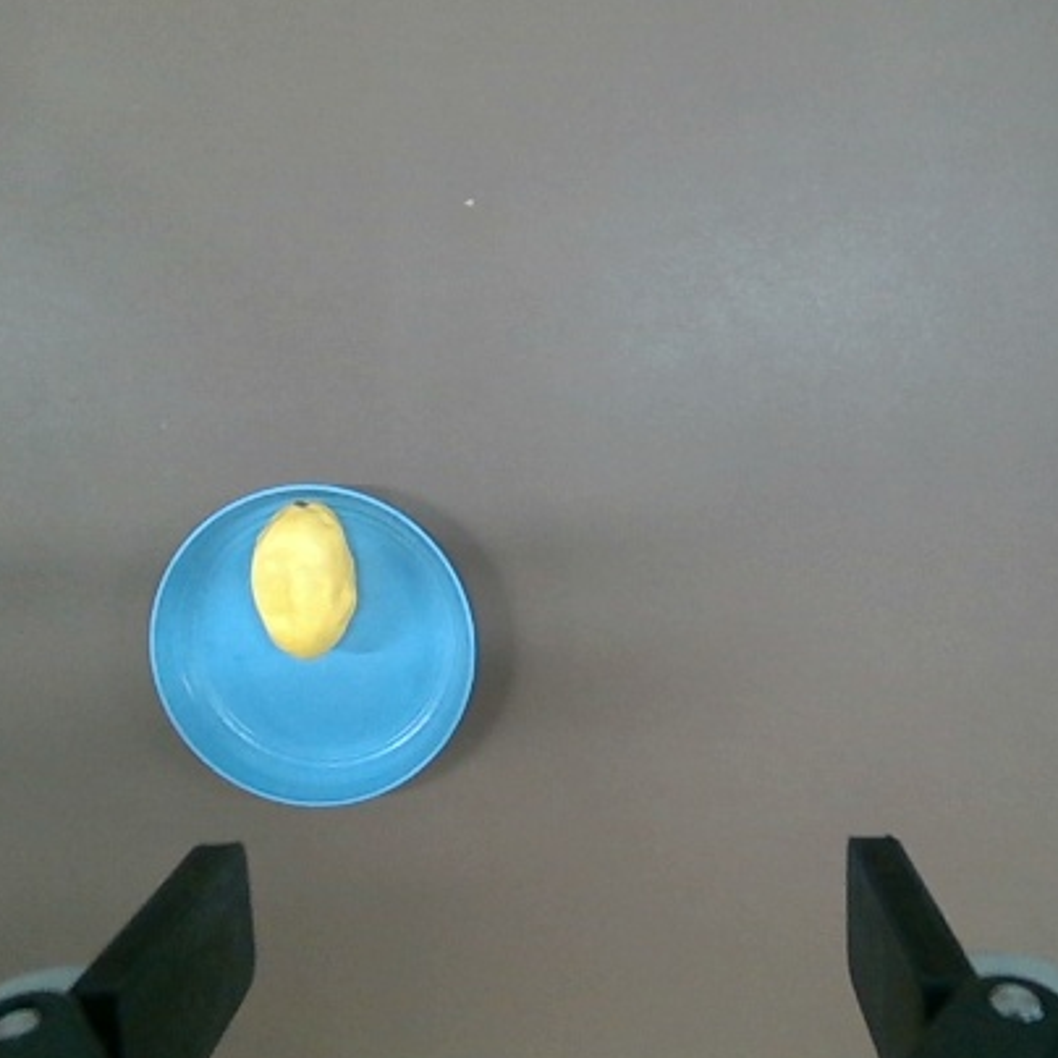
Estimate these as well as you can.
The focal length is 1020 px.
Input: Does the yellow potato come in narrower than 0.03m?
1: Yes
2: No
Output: 2
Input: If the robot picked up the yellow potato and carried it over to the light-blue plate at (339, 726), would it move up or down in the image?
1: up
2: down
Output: 2
